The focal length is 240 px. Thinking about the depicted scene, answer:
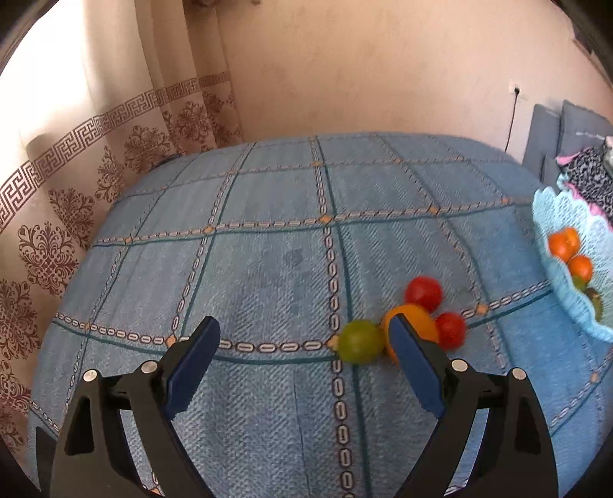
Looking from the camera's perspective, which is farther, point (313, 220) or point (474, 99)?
point (474, 99)

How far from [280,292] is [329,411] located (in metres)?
0.098

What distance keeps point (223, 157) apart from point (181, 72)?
40.8 cm

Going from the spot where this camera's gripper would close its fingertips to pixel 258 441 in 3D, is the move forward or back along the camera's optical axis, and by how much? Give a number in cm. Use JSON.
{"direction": "back", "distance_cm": 2.2}

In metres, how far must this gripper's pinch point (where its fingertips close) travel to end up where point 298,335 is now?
0.036

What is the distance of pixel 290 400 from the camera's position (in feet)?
0.416

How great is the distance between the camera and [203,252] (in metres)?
0.219

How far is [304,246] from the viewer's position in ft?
0.711

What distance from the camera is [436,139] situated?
1.267ft

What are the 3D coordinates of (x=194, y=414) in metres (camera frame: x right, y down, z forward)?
(-0.072, 0.106, 0.115)

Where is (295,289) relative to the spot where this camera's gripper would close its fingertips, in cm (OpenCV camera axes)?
(-0.6, -0.6, 5.6)

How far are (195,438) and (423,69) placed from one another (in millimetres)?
1290

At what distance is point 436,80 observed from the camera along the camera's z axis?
74.5 cm

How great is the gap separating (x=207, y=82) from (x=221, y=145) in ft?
1.031

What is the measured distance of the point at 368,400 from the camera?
122mm

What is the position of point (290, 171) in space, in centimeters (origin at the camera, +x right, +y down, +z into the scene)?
(-2.0, -11.5, 31.8)

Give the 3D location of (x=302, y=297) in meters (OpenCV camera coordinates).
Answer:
(-0.001, 0.034, 0.181)

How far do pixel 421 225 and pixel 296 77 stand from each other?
95.1cm

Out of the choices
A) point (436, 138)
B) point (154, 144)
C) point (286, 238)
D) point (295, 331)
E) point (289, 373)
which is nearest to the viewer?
point (289, 373)

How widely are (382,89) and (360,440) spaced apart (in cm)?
115.5

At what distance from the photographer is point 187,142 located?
610 mm

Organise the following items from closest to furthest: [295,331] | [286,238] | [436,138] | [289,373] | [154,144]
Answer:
[289,373] → [295,331] → [286,238] → [436,138] → [154,144]

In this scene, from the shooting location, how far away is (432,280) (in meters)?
0.152

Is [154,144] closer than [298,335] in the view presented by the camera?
No

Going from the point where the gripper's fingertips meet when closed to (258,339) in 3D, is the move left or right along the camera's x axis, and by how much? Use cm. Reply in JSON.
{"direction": "left", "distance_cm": 3.3}

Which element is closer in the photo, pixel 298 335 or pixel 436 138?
pixel 298 335

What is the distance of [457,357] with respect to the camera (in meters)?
0.129
